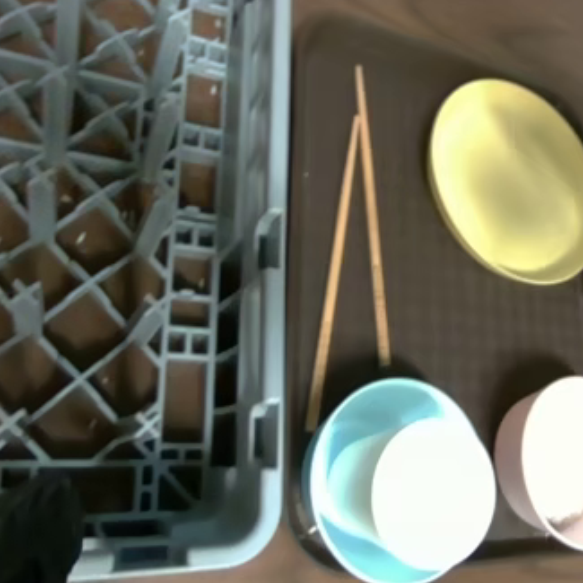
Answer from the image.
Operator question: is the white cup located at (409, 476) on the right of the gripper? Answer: Yes.
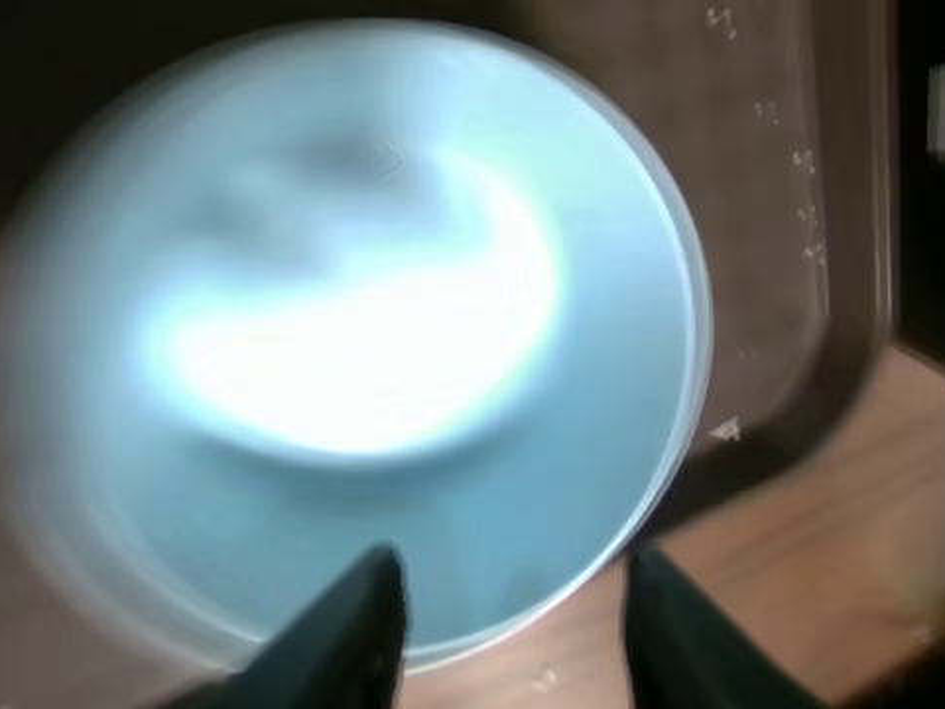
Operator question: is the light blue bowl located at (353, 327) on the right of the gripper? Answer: No.
